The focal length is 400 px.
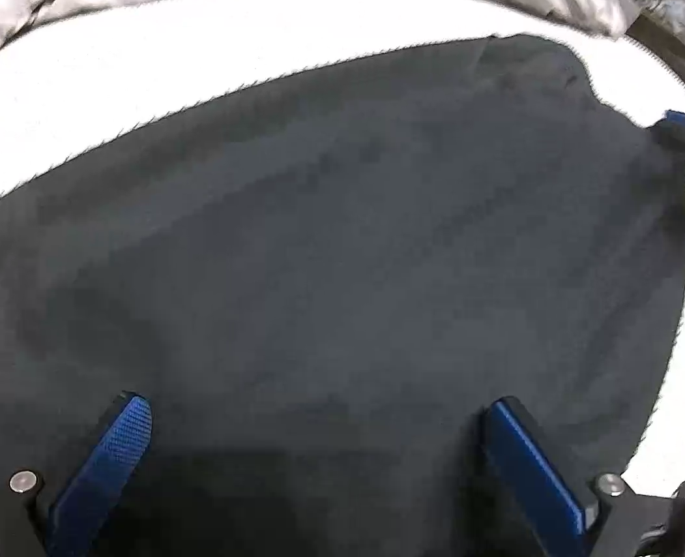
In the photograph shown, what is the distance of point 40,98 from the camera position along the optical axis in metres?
0.26

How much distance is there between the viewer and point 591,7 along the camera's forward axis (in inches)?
21.14

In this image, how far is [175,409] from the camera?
4.84 inches

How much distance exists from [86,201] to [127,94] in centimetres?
14.1

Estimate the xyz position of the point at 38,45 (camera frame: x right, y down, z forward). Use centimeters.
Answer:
(-36.6, -29.2, 33.0)

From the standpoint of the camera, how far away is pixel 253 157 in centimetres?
19.8

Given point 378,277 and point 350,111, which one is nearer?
point 378,277

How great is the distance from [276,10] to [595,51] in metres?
0.56

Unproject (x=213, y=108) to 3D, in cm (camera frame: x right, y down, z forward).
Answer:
(-7.7, -10.4, 22.3)

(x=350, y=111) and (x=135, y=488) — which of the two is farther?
(x=350, y=111)

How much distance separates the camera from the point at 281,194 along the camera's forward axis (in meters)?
0.18

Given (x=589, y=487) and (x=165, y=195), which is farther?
(x=165, y=195)

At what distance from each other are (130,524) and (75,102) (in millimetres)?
308

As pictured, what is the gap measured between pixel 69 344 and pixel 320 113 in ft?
0.59

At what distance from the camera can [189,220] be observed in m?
0.17

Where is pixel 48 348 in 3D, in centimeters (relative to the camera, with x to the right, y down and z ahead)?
(-11.6, 2.7, 12.8)

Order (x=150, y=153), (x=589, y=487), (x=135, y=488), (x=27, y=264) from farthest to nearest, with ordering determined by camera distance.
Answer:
(x=150, y=153)
(x=27, y=264)
(x=135, y=488)
(x=589, y=487)

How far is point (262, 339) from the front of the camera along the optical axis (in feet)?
0.47

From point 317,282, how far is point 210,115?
0.438ft

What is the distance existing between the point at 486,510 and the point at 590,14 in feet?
2.81

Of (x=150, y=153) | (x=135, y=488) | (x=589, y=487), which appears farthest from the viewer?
(x=150, y=153)

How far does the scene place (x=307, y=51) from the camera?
326 mm

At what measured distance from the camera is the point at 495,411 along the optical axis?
0.11 meters
